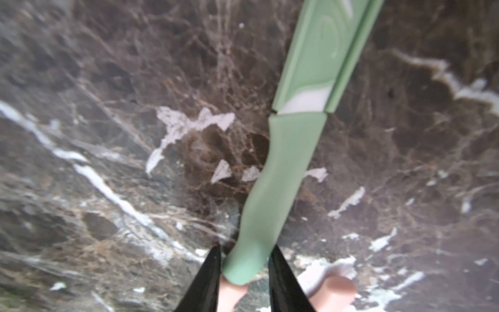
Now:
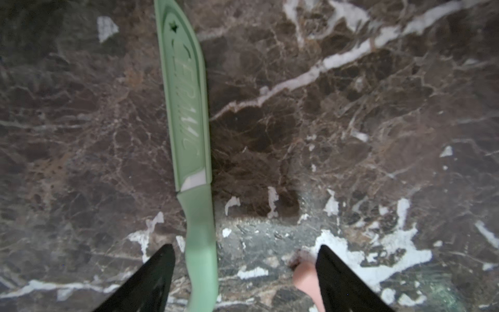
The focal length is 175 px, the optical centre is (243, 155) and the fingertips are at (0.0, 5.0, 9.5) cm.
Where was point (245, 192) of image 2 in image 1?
[339, 174]
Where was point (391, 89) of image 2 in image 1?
out of view
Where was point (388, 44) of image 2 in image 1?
out of view
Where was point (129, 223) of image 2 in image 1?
[176, 91]
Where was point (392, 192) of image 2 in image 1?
[423, 263]
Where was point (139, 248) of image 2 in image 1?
[161, 136]
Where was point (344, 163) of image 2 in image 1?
[429, 217]
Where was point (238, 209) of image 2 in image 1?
[313, 185]
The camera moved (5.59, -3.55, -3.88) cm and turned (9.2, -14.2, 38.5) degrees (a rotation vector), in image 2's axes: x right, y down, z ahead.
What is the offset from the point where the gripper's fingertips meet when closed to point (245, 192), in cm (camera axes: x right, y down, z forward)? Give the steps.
Match in image 1: (339, 174)
Lens distortion: small
Without the rotation = (339, 174) rotated by (-9.2, 14.2, -38.5) degrees = (401, 114)
Disparity in x = 401 - 245 = 156 px
Pixels from centre = 401 - 243 = 158 px
Depth = (focal length × move right - pixels from centre × move ahead) / disparity = (175 × 5.59 - 158 × (-3.88)) / 156 = (978.25 - (-613.04)) / 156 = 1591.29 / 156 = 10.2 cm
Right of the camera ≈ 0.1 cm
Down from the camera ≈ 2.0 cm
Offset = (right, down, depth) - fingertips = (0.1, 2.0, 10.2) - (0.0, 5.0, 9.5) = (0.1, -3.0, 0.7) cm
If I closed now, would that point be between the fingertips? no
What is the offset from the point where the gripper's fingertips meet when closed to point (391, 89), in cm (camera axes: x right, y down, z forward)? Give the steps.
Match in image 1: out of view, so can't triangulate
Estimated depth ≈ 9.1 cm
Right of the camera ≈ 7.7 cm
Down from the camera ≈ -3.2 cm
Offset = (right, down, depth) - fingertips = (7.7, -3.2, 9.1) - (0.0, 5.0, 9.5) = (7.7, -8.2, -0.4) cm
If I closed now, would that point be between the fingertips? no
